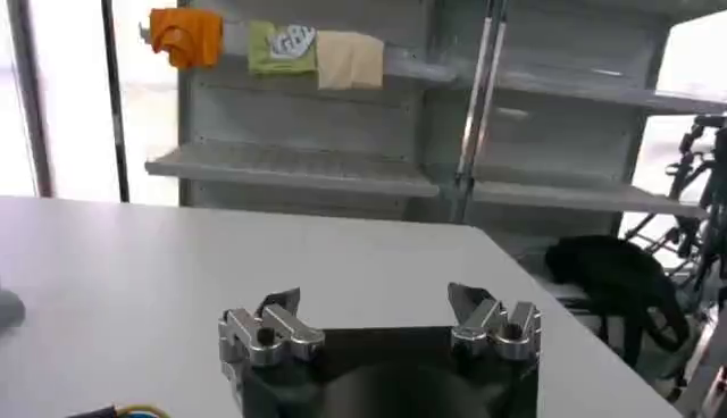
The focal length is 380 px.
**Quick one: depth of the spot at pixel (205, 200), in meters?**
1.51

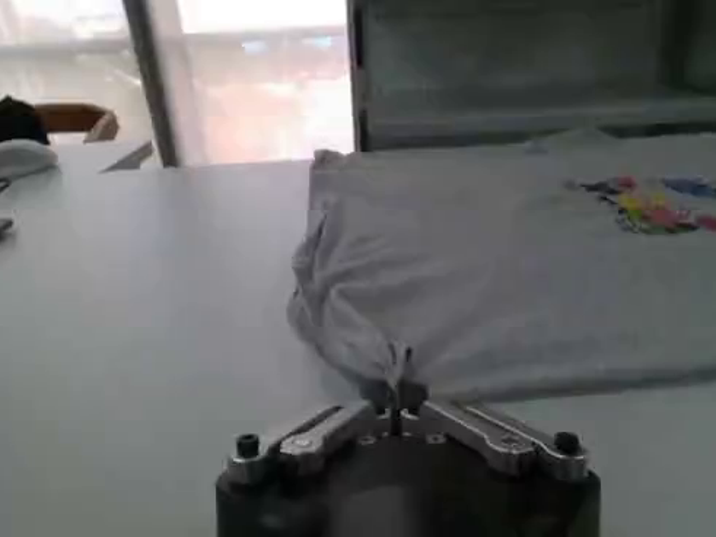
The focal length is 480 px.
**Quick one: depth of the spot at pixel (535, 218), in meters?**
0.40

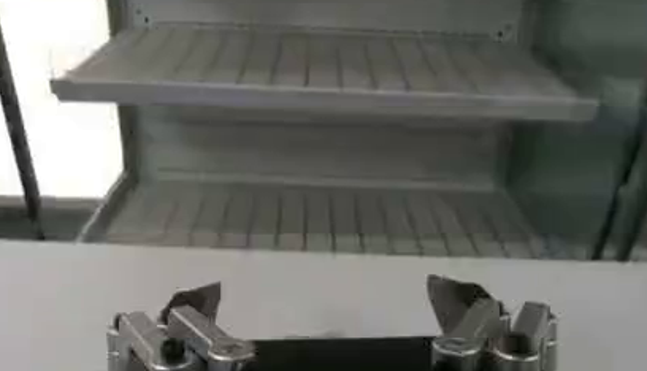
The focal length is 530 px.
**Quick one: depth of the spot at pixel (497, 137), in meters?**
1.27

